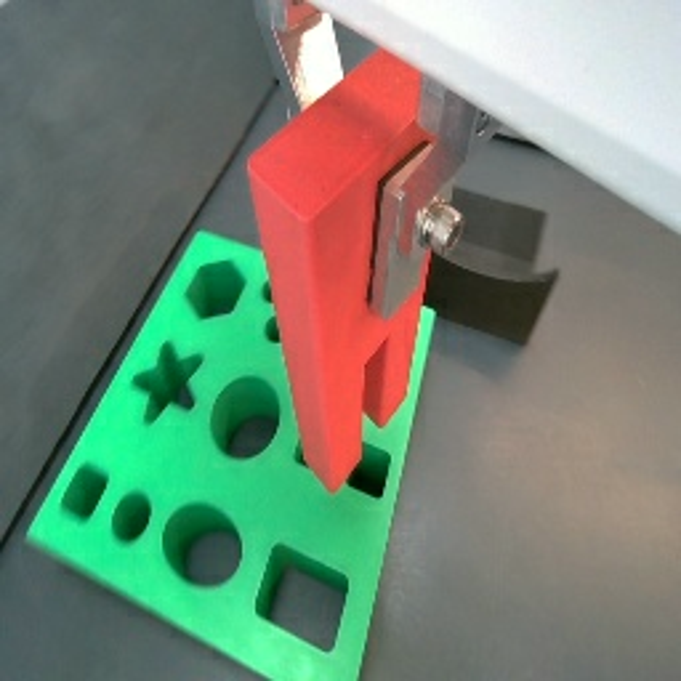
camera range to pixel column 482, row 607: 29.7 cm.
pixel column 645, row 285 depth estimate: 41.6 cm.
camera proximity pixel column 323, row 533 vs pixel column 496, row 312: Pixel column 323, row 533.
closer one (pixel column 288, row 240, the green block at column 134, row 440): Pixel column 288, row 240.
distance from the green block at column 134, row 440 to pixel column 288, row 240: 24.3 cm.
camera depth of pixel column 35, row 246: 35.2 cm.
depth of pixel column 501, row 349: 39.0 cm.
